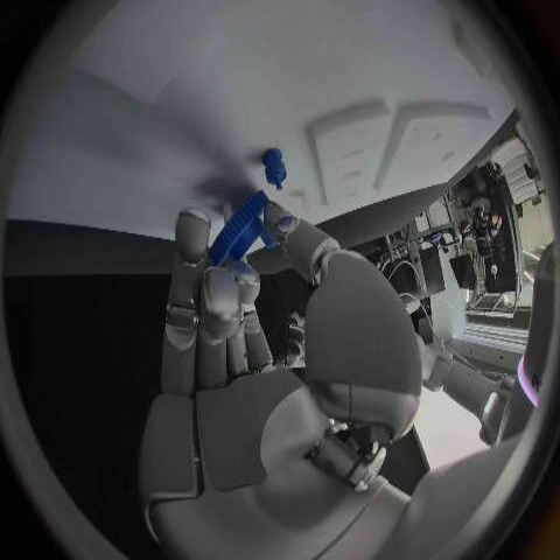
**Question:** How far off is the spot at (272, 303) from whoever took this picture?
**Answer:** about 132.8 cm

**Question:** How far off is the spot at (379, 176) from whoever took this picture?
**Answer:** about 12.7 cm

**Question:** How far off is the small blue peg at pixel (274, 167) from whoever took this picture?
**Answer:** about 8.7 cm

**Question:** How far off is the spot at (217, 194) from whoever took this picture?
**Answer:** about 11.4 cm

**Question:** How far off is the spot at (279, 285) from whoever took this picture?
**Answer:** about 152.4 cm

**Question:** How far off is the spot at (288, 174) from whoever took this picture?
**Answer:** about 11.5 cm

